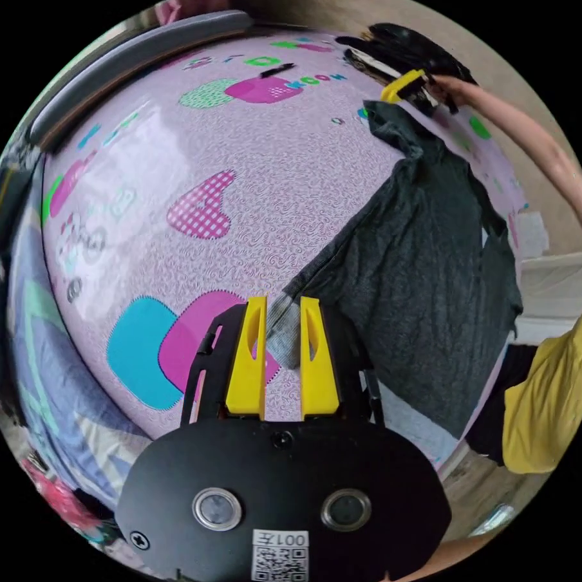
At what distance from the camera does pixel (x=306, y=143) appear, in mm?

199 mm

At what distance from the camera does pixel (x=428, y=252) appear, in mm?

213 mm

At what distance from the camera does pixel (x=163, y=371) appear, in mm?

159 mm

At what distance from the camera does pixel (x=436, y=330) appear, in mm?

208 mm

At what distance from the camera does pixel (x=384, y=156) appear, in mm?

218 mm

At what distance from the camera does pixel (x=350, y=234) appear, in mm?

192 mm

